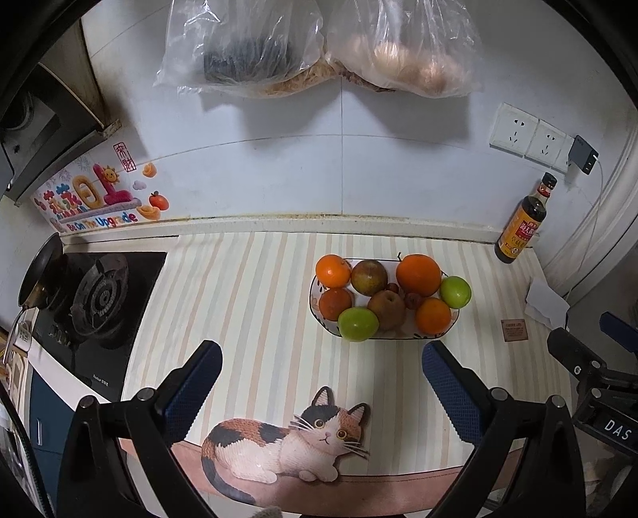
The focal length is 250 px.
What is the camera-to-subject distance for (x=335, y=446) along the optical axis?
0.30 metres

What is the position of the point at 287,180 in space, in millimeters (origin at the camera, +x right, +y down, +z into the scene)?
(-62, -170, 435)

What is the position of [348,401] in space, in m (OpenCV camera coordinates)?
(0.044, 0.203, 0.340)

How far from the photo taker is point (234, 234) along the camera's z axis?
0.55 metres

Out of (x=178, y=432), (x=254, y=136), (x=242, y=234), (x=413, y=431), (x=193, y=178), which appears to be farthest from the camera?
(x=242, y=234)

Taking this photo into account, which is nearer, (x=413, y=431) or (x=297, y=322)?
(x=413, y=431)

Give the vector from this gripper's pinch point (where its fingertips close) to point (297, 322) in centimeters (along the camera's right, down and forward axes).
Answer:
(-4.0, 5.6, 29.0)

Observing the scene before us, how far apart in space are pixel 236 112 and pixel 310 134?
0.418ft

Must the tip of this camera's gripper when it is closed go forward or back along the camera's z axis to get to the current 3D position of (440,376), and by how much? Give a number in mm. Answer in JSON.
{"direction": "back", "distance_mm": 44}

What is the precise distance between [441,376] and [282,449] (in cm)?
33.2

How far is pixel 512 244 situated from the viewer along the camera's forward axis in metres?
0.41

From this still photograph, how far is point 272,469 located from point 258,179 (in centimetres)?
50.7

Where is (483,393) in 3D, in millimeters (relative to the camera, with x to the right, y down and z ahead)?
(57, 43, 64)

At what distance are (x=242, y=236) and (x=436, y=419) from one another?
539 mm

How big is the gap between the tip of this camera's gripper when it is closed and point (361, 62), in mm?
260

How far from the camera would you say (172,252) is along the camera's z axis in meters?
0.53

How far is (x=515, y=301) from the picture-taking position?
406 mm

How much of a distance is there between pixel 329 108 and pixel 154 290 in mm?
520

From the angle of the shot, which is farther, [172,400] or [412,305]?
[412,305]

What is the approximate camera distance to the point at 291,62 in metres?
0.20

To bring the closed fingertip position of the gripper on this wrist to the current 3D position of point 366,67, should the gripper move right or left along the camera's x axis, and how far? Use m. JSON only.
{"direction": "right", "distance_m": 0.048}

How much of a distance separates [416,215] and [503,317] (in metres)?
0.29

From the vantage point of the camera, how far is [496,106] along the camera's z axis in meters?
0.24

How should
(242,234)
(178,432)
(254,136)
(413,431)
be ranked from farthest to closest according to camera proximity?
(242,234), (254,136), (413,431), (178,432)

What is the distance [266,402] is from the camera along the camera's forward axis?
0.34m

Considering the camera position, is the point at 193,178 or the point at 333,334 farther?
the point at 193,178

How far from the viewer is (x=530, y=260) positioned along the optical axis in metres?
0.46
